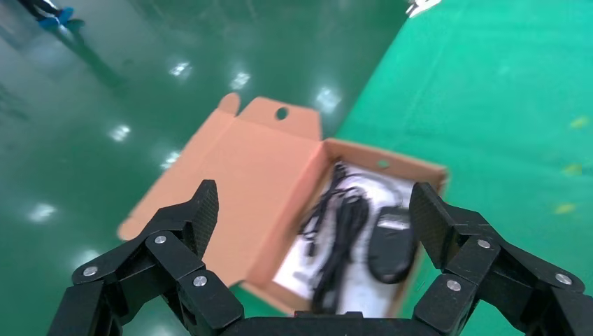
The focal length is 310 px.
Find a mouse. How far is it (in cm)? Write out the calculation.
Pixel: (391, 245)
Edge pixels: (381, 281), (405, 209)
Span in the image = sqrt((405 - 381)**2 + (281 - 209)**2) = 76 px
Actual span ~ 9.2 cm
Distance from the camera = focal length * actual span / span in the image = 310 * 9.2 / 76 = 37.5 cm
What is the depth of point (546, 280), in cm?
8.8
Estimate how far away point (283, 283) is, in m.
0.400
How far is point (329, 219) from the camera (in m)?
0.423
